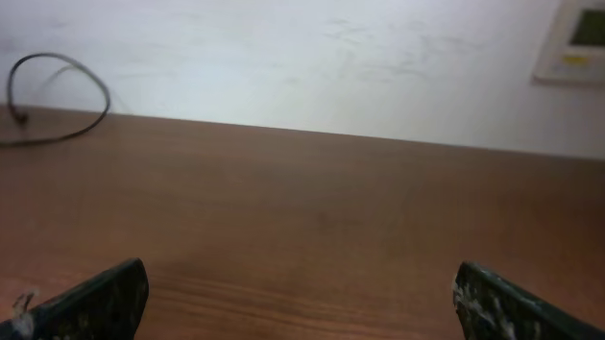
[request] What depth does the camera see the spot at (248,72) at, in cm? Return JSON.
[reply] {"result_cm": 59.0}
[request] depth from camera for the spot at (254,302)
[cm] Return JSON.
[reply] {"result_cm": 28.5}
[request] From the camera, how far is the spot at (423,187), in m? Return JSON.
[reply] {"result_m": 0.470}
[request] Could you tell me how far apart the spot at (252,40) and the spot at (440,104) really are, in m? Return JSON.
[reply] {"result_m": 0.366}
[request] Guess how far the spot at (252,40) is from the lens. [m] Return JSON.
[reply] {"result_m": 0.560}
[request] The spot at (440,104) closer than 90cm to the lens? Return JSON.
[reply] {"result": true}
